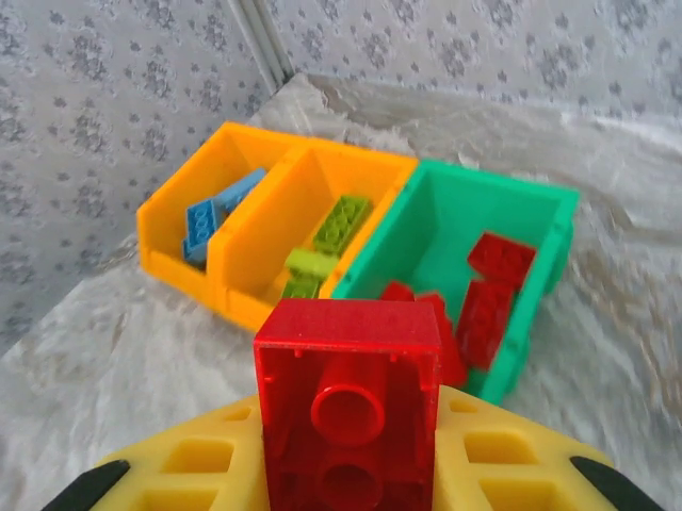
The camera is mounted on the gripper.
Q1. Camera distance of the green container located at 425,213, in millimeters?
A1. 349 millimeters

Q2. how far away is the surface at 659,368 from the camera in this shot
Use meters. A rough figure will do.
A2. 0.27 meters

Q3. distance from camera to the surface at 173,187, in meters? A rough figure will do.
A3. 0.42 meters

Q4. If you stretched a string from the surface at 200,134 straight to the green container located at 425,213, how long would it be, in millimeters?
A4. 431 millimeters

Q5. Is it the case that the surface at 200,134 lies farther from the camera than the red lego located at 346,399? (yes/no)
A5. Yes

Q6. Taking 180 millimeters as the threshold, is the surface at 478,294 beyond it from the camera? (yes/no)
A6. Yes

